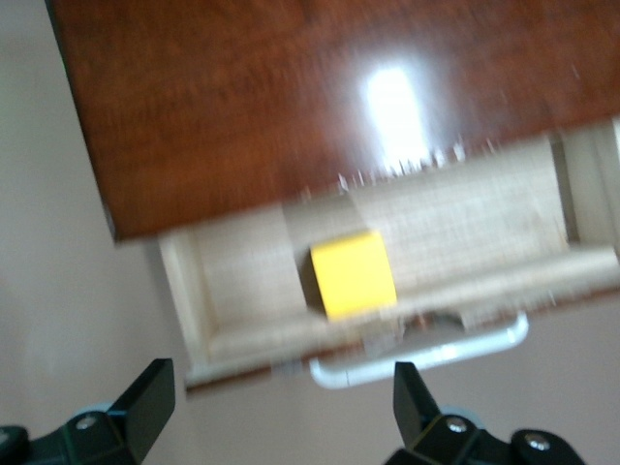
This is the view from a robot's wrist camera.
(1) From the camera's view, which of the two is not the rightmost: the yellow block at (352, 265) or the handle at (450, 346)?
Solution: the yellow block
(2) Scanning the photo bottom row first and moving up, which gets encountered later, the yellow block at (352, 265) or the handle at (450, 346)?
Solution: the yellow block
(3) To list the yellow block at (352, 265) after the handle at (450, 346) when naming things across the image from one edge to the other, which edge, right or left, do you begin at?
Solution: right
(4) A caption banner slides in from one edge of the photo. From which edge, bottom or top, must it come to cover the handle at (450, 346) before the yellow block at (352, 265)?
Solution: bottom
